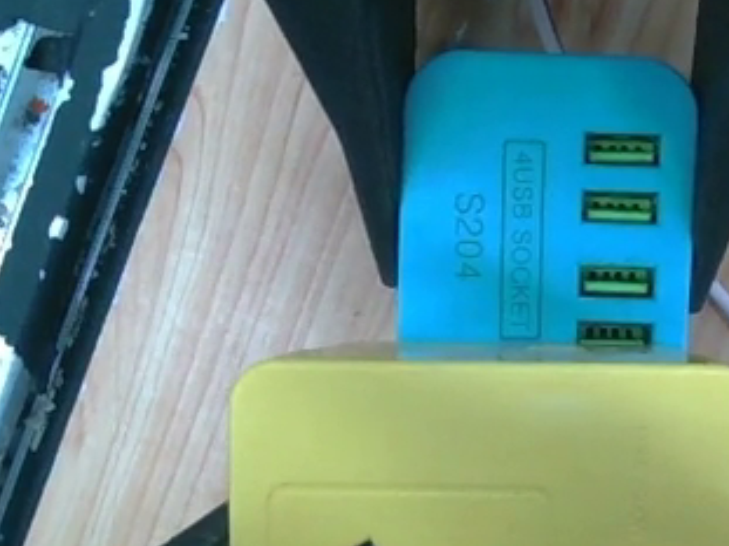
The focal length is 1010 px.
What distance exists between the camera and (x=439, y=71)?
6.54 inches

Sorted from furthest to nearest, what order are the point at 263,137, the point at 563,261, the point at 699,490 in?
the point at 263,137, the point at 563,261, the point at 699,490

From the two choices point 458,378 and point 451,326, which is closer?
point 458,378

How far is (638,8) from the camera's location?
0.193 m

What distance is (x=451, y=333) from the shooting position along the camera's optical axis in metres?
0.167

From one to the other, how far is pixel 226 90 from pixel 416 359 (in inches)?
4.23

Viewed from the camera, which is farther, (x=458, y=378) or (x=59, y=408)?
(x=59, y=408)

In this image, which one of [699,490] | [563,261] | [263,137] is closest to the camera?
[699,490]

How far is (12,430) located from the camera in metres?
0.216

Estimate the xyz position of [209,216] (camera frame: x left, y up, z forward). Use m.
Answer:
(0.029, 0.010, 0.206)

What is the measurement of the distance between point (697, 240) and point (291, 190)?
8.1 cm

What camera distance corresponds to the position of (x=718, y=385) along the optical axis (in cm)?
10.3

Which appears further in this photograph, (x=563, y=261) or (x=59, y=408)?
(x=59, y=408)

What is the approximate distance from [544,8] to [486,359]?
10.6 cm

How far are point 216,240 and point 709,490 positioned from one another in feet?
0.413

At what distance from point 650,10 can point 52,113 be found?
0.384 feet

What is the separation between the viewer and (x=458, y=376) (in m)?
0.108

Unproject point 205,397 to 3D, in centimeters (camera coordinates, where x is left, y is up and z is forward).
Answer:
(3.0, -2.5, 20.7)

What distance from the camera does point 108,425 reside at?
21.0 centimetres

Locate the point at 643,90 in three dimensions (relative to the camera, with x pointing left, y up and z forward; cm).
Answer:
(-4.5, 3.0, 16.1)

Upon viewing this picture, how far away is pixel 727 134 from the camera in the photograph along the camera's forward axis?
0.142 m

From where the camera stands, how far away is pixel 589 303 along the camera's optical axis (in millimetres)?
162
